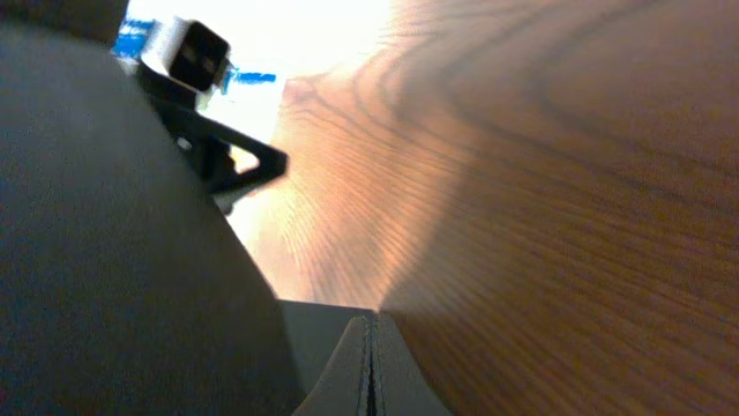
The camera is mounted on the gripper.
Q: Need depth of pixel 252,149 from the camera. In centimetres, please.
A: 23.2 centimetres.
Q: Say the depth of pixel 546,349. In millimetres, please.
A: 164 millimetres.
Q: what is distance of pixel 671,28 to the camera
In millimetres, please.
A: 144 millimetres.
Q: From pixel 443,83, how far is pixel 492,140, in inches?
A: 3.2 inches.
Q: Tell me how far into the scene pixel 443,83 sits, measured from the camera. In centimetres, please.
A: 28.0 centimetres.
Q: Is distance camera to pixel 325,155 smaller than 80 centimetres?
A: Yes.
